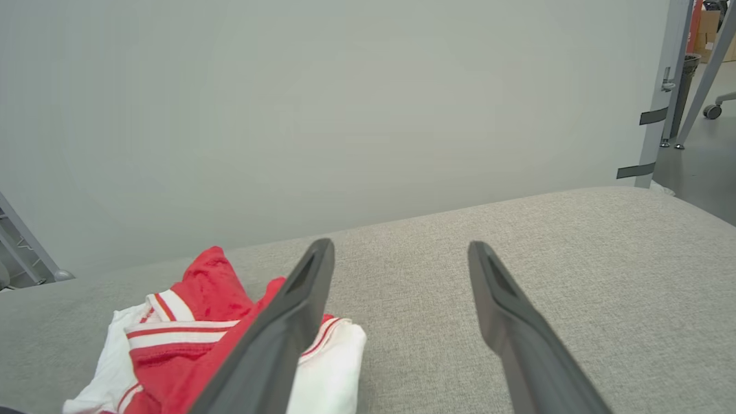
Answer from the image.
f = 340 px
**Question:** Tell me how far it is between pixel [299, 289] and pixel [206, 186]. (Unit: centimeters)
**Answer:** 56.3 centimeters

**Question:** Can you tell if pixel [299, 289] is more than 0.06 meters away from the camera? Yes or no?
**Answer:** Yes

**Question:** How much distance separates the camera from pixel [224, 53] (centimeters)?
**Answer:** 48.9 centimeters

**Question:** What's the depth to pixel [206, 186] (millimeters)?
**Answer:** 587 millimeters

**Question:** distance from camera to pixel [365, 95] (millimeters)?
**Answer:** 504 millimeters

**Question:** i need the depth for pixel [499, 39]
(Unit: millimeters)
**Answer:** 462 millimeters

